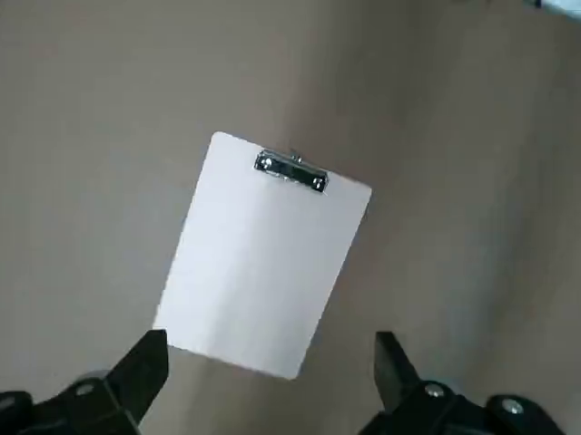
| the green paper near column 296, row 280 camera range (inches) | not found |
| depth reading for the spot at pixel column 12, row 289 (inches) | 18.5 |
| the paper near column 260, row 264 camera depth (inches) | 19.2 |
